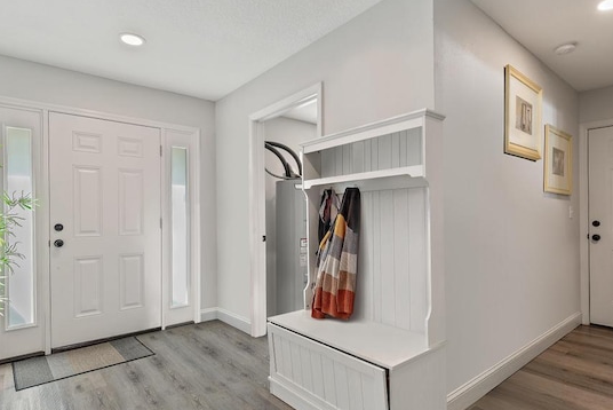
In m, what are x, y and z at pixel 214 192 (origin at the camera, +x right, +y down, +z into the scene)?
(-1.01, -0.13, 4.03)

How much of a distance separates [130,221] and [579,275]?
4491 mm

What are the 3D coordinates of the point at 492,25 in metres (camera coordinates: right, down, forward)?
(1.22, -1.17, 2.40)

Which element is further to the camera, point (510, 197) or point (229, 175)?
point (229, 175)

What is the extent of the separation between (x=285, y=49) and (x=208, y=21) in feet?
2.10

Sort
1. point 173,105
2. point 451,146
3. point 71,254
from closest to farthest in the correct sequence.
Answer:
point 451,146
point 71,254
point 173,105

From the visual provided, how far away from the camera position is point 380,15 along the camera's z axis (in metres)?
2.21

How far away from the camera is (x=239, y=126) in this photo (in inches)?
144

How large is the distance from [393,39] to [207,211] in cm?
264

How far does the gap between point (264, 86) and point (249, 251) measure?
1.52 meters

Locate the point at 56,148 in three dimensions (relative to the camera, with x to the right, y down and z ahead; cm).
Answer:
(-212, -48, 314)

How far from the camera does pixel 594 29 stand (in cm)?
252

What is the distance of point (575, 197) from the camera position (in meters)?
3.66

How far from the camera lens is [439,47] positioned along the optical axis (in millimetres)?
1953

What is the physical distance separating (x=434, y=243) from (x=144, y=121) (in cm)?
302

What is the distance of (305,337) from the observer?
6.65 feet

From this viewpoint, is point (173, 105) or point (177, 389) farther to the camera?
point (173, 105)

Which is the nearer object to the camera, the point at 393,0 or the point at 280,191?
the point at 393,0

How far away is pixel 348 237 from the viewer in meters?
2.20

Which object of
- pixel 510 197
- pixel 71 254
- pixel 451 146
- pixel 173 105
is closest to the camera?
pixel 451 146

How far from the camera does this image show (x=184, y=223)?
3.87 meters

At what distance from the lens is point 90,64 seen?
311cm

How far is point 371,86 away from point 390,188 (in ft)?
2.15
